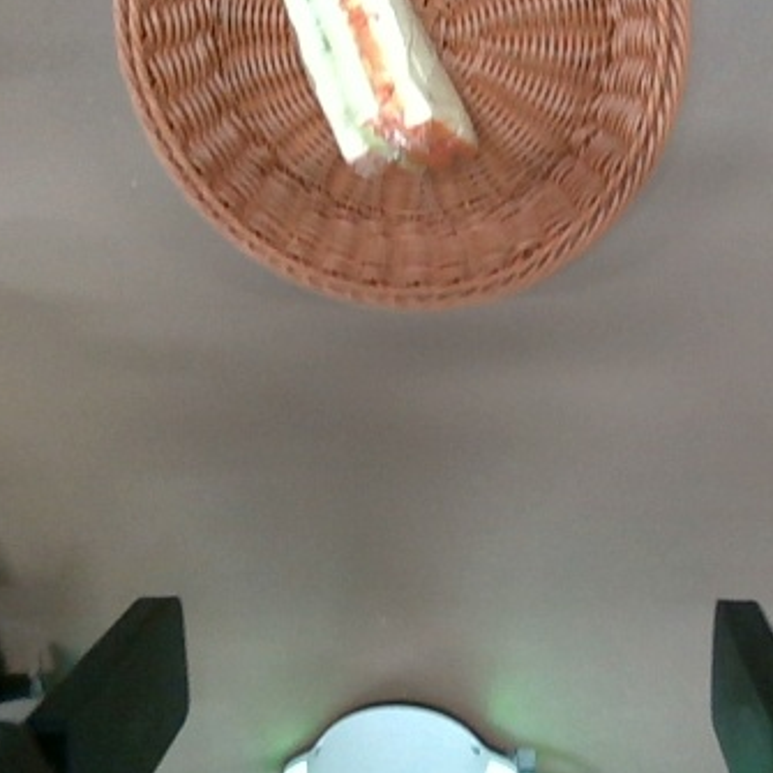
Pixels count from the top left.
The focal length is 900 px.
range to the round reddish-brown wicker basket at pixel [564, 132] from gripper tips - 38.9 cm
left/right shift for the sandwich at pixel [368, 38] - left by 5.8 cm
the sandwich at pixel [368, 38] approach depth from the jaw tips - 28.0 cm
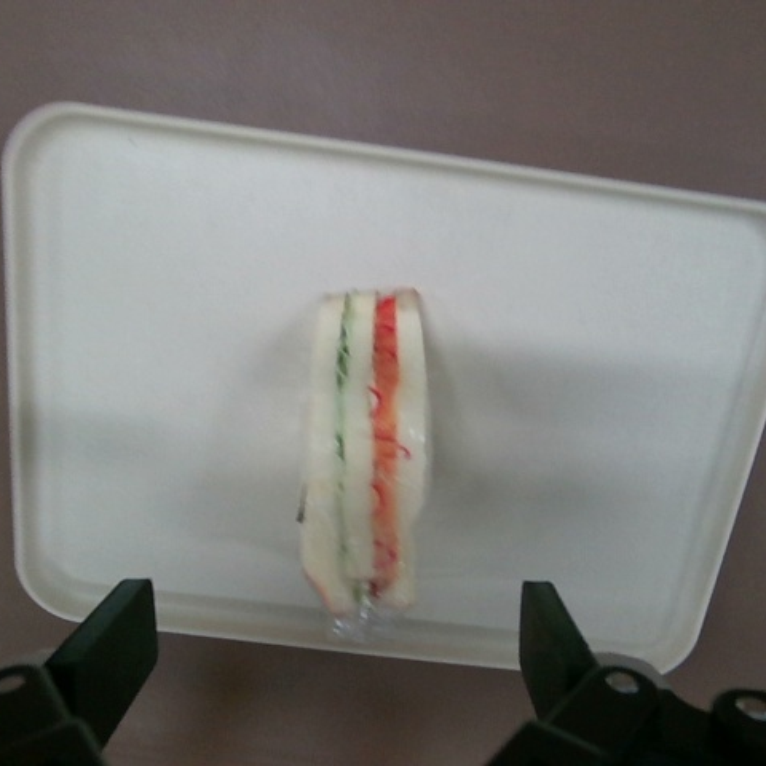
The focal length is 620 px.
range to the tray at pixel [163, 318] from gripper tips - 19.6 cm
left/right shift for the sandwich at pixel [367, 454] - right by 0.4 cm
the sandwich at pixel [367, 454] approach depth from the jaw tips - 9.6 cm
